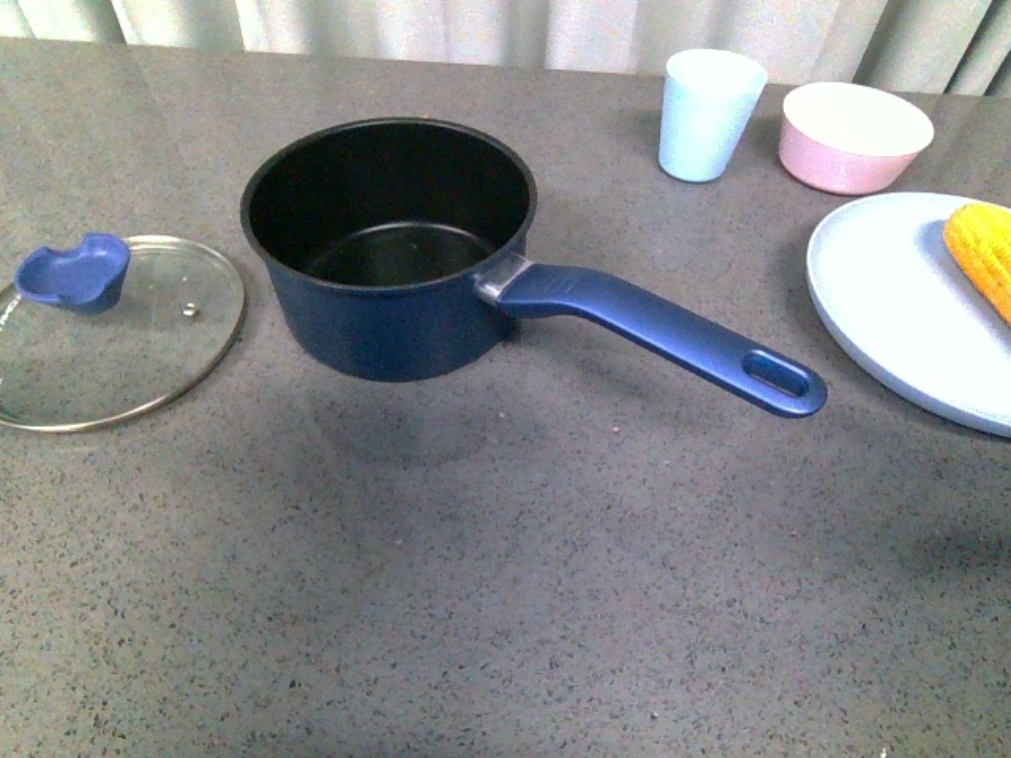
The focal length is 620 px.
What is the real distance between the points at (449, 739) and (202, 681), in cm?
11.4
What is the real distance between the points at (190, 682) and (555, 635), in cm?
16.6
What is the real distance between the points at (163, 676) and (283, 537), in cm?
7.7
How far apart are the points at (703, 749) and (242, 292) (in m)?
0.384
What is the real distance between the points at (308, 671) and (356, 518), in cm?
7.7
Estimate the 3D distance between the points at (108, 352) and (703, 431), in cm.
37.7
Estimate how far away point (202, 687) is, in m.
0.274
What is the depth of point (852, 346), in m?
0.389
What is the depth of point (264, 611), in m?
0.294
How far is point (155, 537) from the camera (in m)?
0.320
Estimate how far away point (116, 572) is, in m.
0.306
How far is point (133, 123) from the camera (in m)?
0.572
